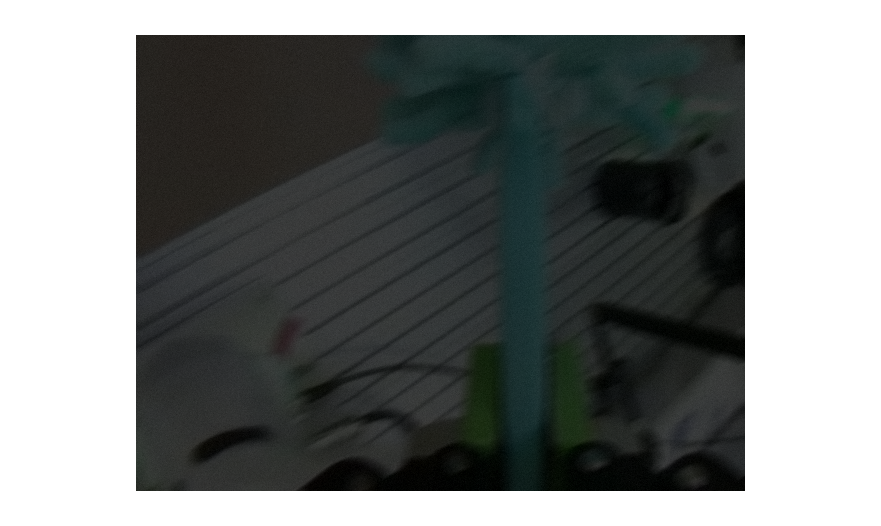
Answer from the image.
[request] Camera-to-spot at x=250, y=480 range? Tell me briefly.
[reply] Around 0.329 m.
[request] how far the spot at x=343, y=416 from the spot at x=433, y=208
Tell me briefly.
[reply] Somewhere around 0.241 m.
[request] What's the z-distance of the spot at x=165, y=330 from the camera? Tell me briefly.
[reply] Roughly 0.524 m from the viewpoint.
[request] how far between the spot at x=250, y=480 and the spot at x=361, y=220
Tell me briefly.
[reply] 0.335 m or so.
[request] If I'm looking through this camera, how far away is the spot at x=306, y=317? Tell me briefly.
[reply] 0.596 m.
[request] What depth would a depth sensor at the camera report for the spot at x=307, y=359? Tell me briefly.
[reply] It's 0.597 m away.
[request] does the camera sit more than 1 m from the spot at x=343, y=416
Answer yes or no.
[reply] No
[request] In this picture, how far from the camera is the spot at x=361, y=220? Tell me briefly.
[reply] The camera is 0.616 m from the spot at x=361, y=220.
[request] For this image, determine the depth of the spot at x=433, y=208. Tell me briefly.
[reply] The depth is 0.657 m.
